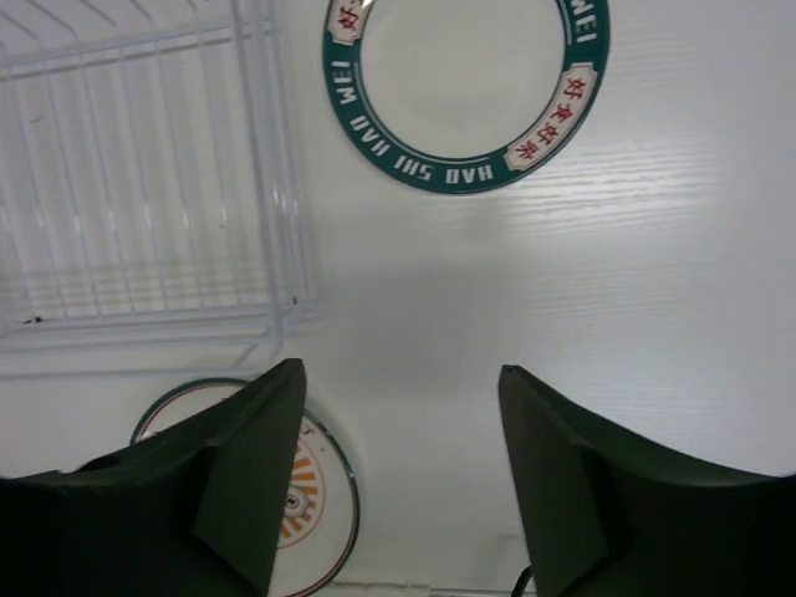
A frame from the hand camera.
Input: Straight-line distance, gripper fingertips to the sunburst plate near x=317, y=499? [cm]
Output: 29.0 cm
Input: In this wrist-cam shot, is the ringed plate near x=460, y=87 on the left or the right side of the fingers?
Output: right
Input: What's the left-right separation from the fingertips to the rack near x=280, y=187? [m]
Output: 0.088 m to the left
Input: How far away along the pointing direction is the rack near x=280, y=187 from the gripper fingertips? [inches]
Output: 8.6 in
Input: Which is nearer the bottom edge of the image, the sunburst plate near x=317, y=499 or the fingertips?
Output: the sunburst plate near x=317, y=499
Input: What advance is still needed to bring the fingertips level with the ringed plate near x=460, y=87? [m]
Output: 0.243 m
